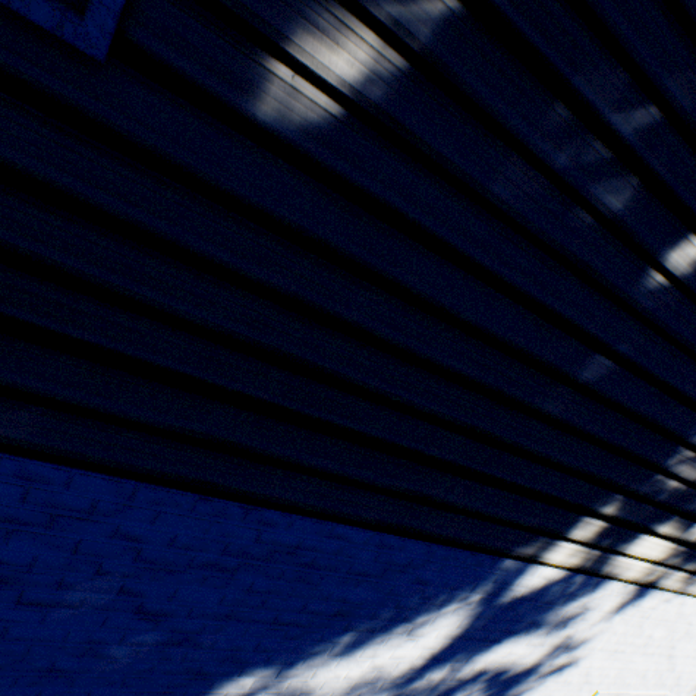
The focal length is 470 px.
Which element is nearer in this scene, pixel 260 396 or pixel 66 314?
pixel 66 314

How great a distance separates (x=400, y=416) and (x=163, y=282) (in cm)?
88

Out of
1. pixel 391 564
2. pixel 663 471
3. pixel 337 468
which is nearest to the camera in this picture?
pixel 337 468

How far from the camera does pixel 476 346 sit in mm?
1598

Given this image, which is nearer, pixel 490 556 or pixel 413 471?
pixel 413 471

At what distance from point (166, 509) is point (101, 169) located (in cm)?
99

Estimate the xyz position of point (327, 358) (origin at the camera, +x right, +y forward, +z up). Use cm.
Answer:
(-7, 141, -3)

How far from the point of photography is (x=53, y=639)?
1.49m

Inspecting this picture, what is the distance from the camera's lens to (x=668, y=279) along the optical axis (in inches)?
70.0

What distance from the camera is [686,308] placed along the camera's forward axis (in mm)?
1881

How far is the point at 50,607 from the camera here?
144cm

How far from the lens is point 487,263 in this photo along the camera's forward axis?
4.83 ft

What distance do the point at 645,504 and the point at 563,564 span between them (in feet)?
1.68

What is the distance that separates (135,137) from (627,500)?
2561mm

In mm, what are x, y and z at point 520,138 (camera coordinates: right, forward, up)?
(471, 1341, 572)

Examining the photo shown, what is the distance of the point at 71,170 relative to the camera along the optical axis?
999 millimetres

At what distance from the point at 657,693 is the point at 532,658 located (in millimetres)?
1872

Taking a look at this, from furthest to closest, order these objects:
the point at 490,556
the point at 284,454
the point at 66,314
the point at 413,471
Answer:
1. the point at 490,556
2. the point at 413,471
3. the point at 284,454
4. the point at 66,314

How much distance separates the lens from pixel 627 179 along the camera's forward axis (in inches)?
60.1

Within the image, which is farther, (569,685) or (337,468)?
(569,685)

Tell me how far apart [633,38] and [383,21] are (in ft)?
2.40

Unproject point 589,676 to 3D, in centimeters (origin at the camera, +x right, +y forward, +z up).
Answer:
(162, 314, -221)

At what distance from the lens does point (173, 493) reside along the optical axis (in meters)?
1.42
